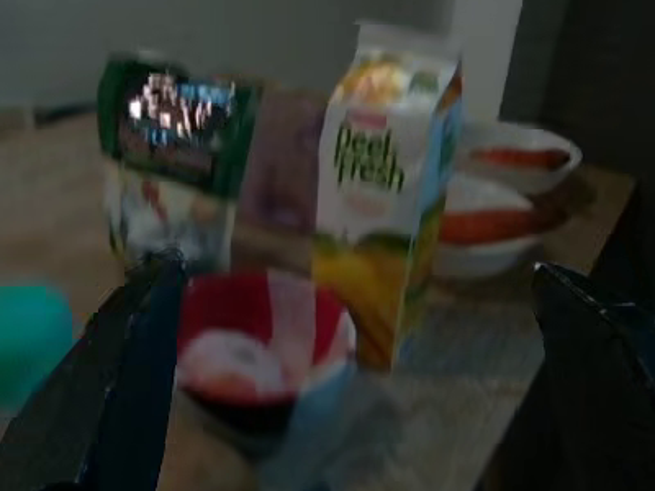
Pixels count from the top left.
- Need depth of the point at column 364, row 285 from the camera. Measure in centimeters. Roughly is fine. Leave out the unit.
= 47
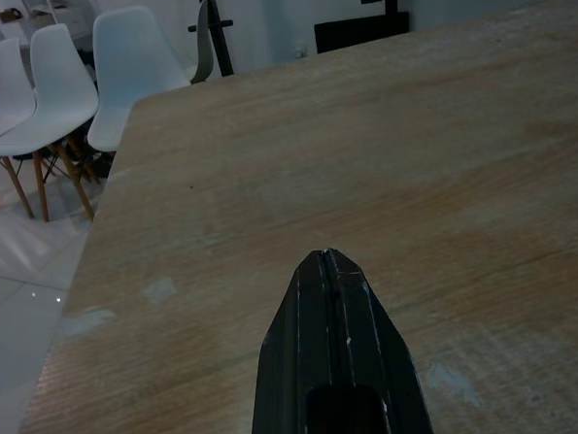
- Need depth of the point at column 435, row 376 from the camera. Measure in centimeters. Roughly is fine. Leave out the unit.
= 15
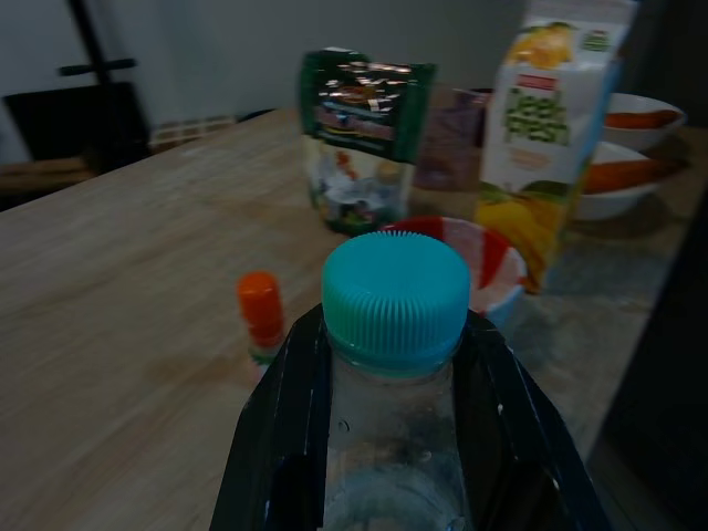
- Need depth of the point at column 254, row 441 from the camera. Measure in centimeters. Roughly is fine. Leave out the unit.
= 7
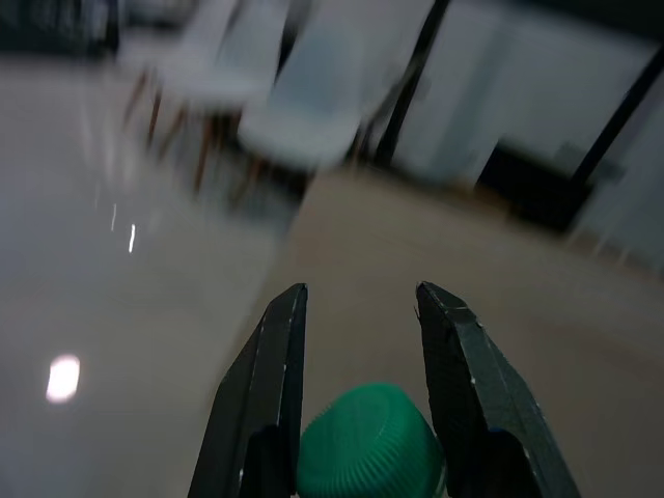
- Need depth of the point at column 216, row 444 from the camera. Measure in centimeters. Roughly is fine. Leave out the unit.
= 7
